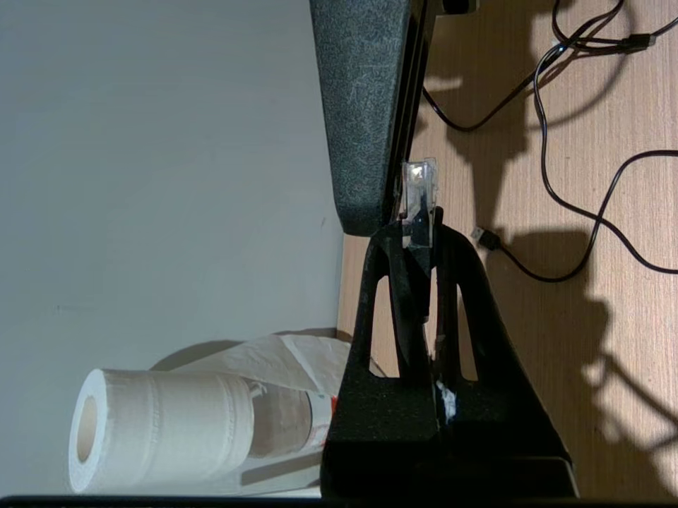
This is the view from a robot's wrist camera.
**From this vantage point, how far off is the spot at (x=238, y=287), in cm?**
~50.3 cm.

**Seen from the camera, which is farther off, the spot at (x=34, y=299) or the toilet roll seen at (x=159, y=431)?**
The spot at (x=34, y=299).

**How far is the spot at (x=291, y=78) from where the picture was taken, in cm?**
~59.2 cm.

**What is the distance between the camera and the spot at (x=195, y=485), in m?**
~0.340 m.

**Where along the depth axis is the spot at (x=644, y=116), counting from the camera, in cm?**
~32.6 cm.

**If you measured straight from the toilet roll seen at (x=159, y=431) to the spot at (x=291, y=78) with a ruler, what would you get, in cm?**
~44.3 cm.

